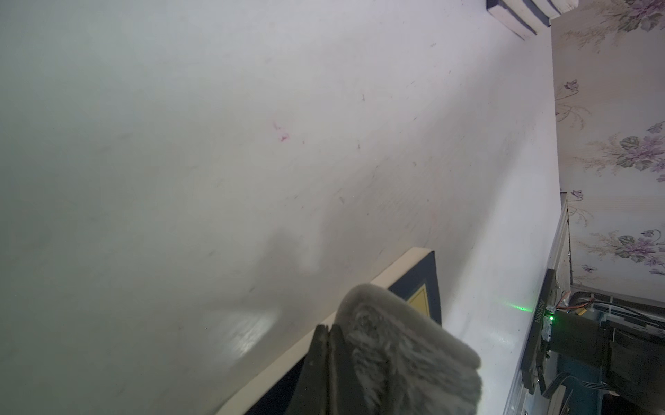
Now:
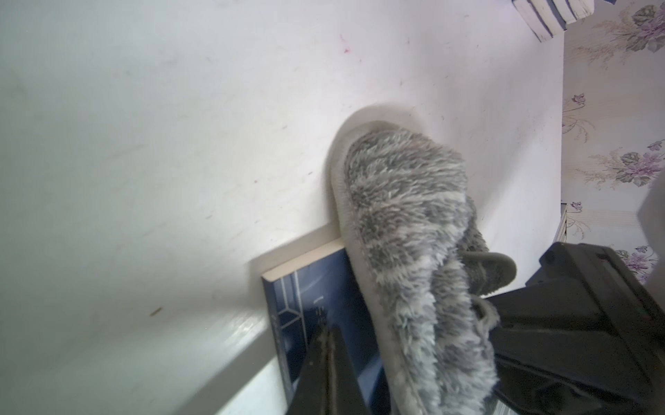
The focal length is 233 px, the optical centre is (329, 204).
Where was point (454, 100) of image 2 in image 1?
[427, 139]
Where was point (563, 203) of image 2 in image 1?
[563, 192]
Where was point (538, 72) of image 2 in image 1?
[523, 73]
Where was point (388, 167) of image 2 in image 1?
moved
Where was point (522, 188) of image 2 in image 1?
[515, 198]
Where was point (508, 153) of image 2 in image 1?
[496, 169]
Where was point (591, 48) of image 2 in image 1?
[580, 32]
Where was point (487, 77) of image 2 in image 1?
[464, 100]
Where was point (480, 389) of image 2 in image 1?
moved
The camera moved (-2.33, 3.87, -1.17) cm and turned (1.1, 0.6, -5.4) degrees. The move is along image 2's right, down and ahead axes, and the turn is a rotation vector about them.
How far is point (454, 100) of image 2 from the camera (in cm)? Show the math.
In image 1: (427, 139)
Lens distortion: small
Corrected for the turn = (427, 139) rotated by (-1.1, -0.6, 5.4) degrees = (429, 153)
Parallax in y = 153 - 100 = 53 px
Pixels from centre = 153 - 204 = -51 px
Depth = (focal length × move down - pixels from centre × move ahead) / parallax = (233 × 3.87 - (-51) × (-1.17)) / 53 = (901.71 - 59.67) / 53 = 842.04 / 53 = 15.9 cm
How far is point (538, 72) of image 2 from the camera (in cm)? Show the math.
In image 1: (523, 73)
Lens distortion: small, but non-square pixels can throw off triangulation
Depth by eye ≈ 30.5 cm
